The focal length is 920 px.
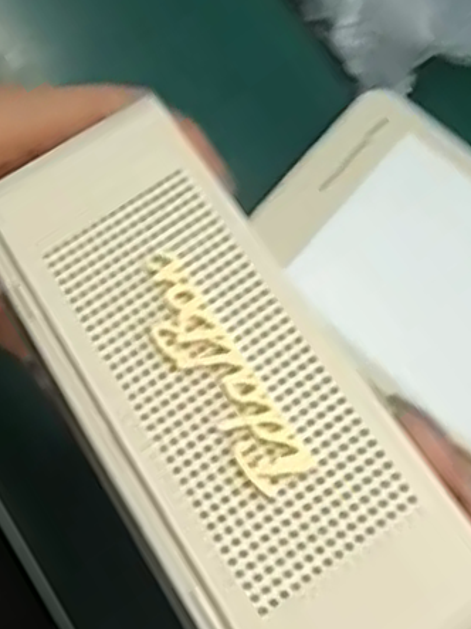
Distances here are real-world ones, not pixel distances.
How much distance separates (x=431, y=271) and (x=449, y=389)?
44 millimetres

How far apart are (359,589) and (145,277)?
7.5cm

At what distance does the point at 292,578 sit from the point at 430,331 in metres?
0.186

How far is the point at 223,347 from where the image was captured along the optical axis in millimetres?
199

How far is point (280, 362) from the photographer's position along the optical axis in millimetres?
200

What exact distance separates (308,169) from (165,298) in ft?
0.571

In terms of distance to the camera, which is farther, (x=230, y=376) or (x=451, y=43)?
(x=451, y=43)

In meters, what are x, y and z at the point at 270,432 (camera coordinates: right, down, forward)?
(0.007, 0.023, 0.194)

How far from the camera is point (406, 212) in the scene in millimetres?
361

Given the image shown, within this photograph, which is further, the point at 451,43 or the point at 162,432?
the point at 451,43

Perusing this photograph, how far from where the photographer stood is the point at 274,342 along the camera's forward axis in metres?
0.202

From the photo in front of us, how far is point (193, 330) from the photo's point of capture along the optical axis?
200mm

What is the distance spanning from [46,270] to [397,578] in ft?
0.313

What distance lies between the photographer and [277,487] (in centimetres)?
19.2

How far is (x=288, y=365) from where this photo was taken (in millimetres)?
200

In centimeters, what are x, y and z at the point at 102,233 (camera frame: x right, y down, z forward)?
(-3.0, -1.8, 20.8)

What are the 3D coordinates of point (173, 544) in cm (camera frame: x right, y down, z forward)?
(-1.2, 4.4, 19.3)

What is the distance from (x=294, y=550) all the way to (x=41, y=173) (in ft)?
0.330

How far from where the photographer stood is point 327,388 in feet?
0.657

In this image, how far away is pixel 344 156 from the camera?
0.362 metres
